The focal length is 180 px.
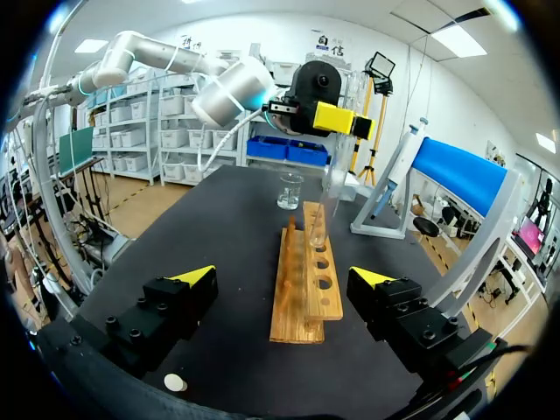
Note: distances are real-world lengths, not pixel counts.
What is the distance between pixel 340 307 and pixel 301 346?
88mm

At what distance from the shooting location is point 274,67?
61.55 inches

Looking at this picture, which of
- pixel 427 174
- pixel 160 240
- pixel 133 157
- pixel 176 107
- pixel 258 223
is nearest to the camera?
pixel 427 174

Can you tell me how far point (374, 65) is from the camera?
3.865 ft

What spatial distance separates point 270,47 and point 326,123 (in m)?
2.551

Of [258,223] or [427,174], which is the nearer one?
[427,174]

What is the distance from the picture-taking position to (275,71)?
1.582m

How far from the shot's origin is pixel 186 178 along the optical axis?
6.889 feet

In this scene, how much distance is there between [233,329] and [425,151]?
1.368 feet

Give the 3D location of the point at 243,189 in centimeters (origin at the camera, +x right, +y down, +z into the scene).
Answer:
(-12.9, -4.9, 58.4)

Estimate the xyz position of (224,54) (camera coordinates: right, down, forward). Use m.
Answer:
(-0.663, -1.680, 1.480)

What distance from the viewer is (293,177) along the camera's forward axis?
0.501m

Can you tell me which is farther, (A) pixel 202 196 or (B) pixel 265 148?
(B) pixel 265 148

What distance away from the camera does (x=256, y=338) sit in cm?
18.7

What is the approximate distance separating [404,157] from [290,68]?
1842mm

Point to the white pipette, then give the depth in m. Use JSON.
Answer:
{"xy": [410, 149], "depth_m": 0.271}

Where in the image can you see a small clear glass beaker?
(290, 192)

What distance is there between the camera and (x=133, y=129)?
210.6cm

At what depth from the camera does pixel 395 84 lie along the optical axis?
5.830 feet
